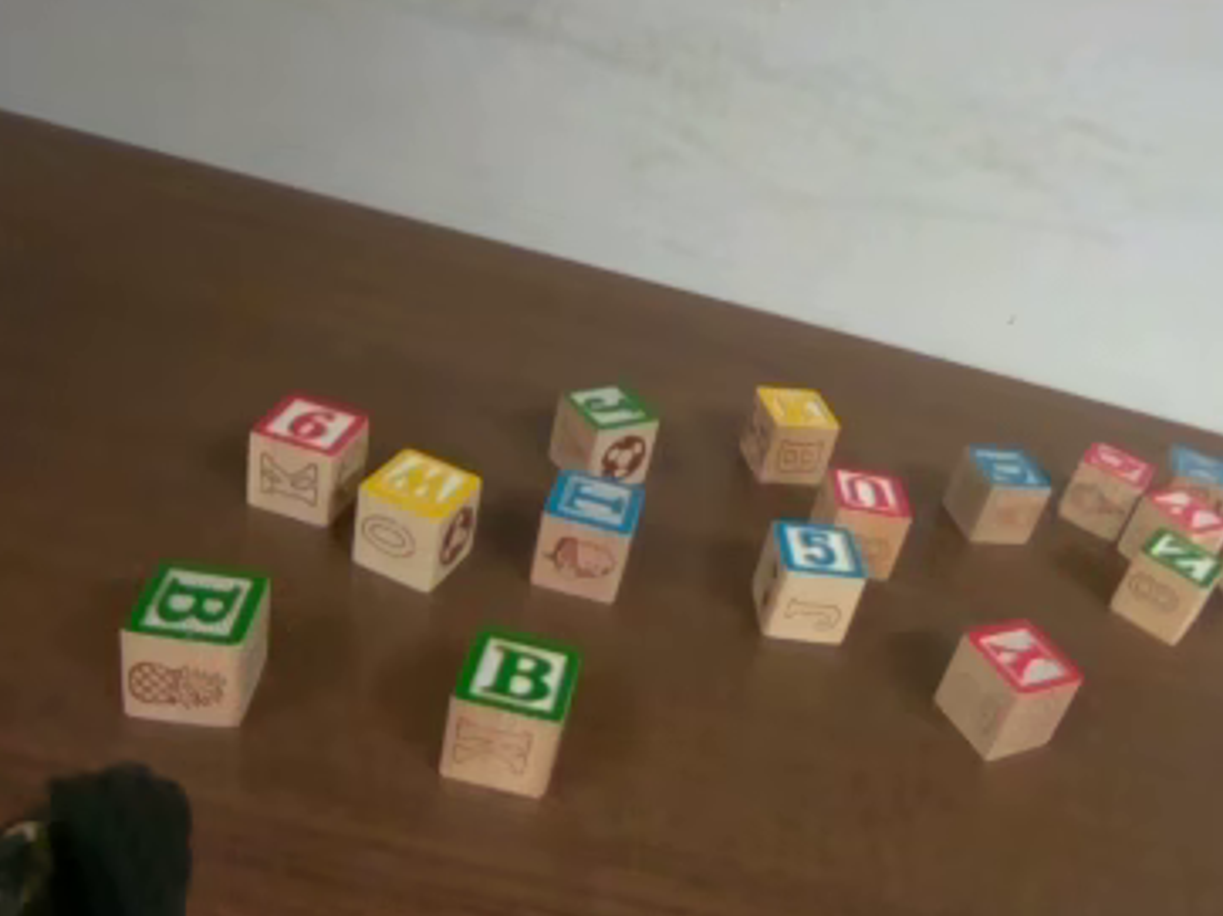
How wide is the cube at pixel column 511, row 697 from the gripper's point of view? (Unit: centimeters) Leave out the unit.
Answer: 2.9
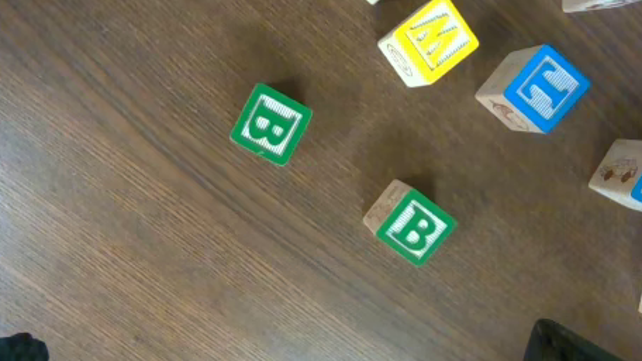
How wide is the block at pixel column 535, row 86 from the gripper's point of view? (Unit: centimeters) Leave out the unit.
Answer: 4.0
